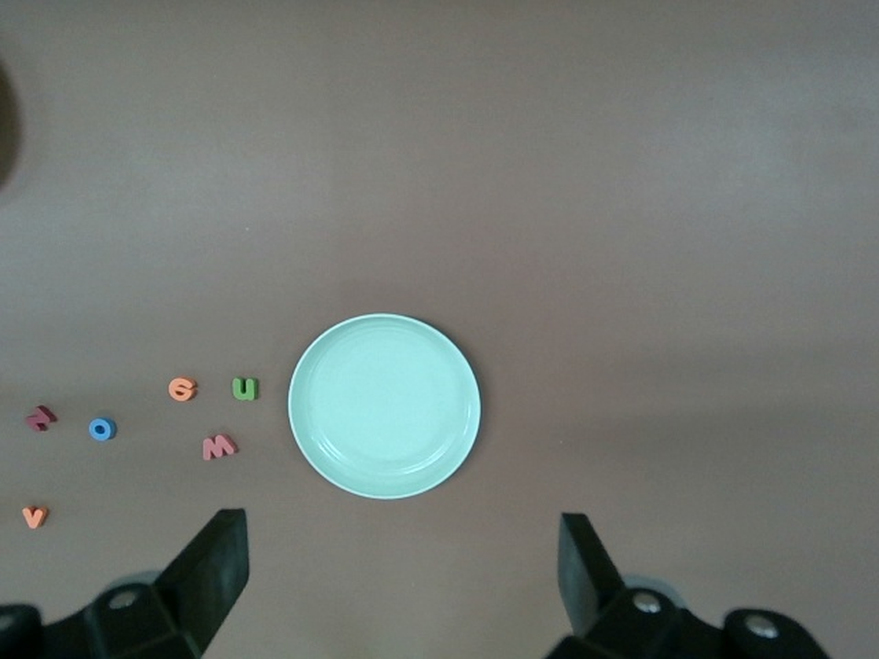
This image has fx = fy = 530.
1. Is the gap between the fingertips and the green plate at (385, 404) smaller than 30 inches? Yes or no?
Yes
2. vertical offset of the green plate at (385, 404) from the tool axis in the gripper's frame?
Down by 2.5 inches
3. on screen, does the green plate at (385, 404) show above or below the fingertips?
Above
